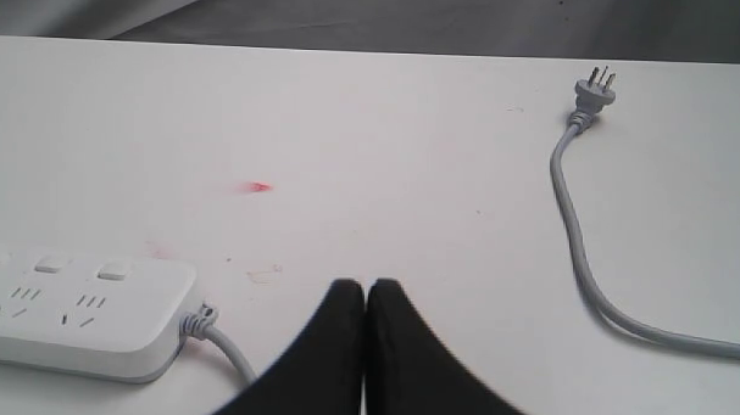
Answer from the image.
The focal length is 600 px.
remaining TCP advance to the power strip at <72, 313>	18 cm
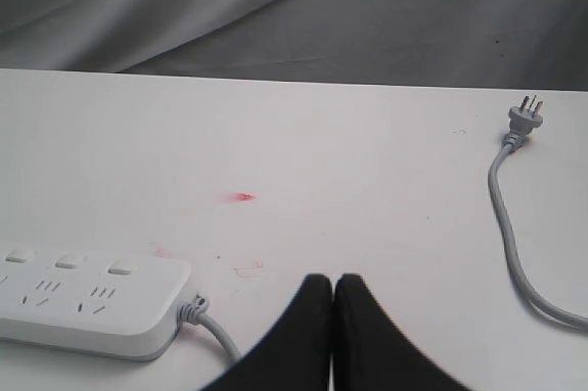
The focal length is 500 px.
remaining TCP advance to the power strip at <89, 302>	18 cm
